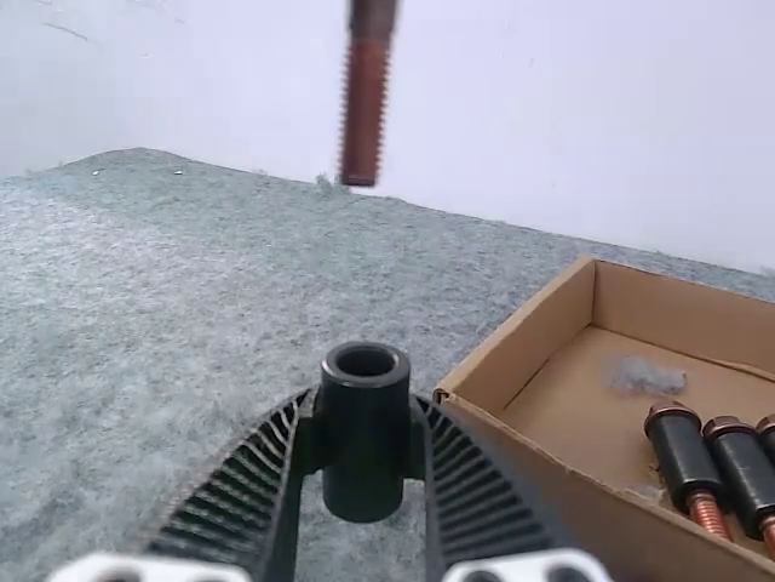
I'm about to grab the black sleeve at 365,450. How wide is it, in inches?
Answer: It measures about 0.8 inches.
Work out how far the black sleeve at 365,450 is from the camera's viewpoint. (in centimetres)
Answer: 11.0 centimetres or so.
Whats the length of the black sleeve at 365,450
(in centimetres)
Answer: Approximately 3.8 centimetres.
